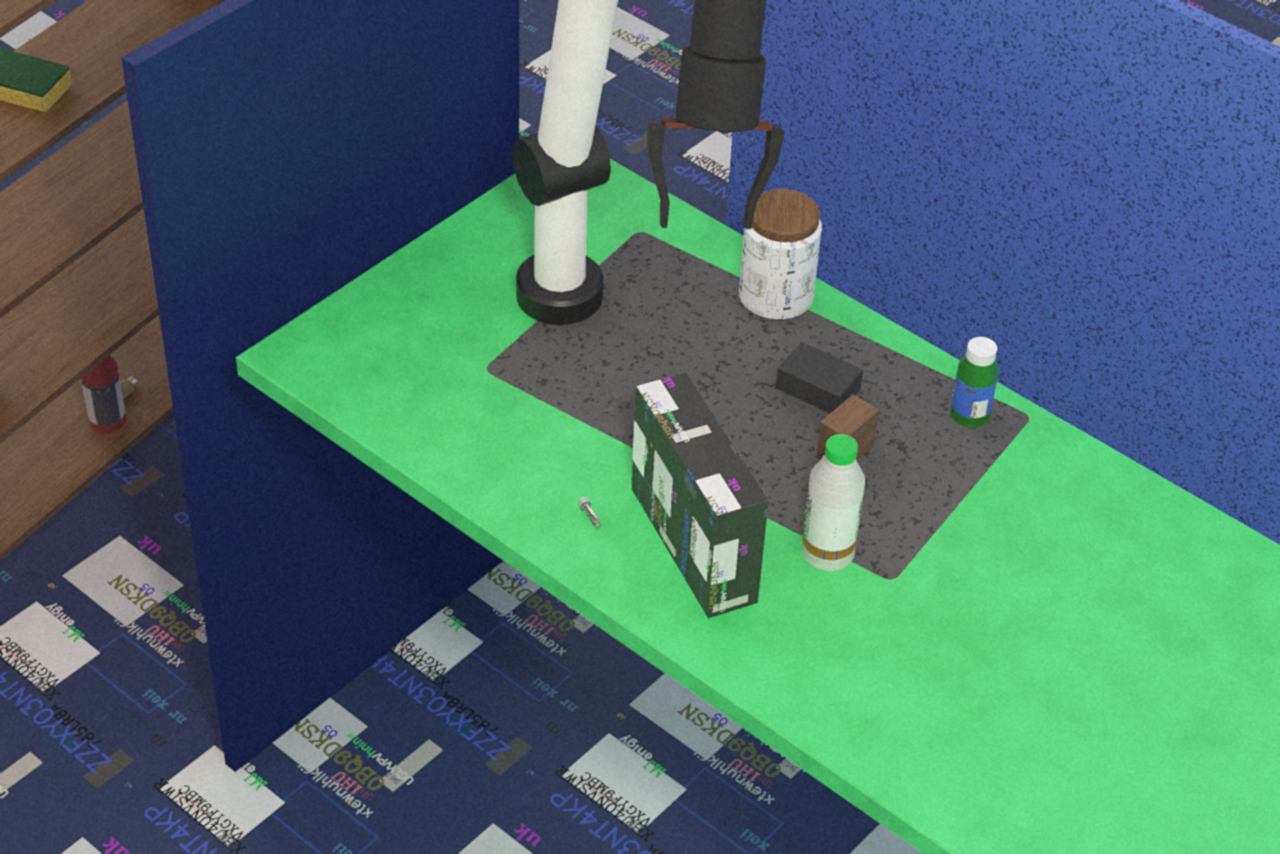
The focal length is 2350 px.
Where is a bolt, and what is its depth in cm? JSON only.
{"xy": [587, 508], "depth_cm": 238.0}
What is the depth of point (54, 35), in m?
3.264
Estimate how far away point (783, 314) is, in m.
2.594
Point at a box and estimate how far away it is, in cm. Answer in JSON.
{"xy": [818, 378], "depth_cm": 249.5}
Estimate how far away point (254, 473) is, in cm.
283.8
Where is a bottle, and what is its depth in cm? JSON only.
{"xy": [833, 506], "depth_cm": 227.9}
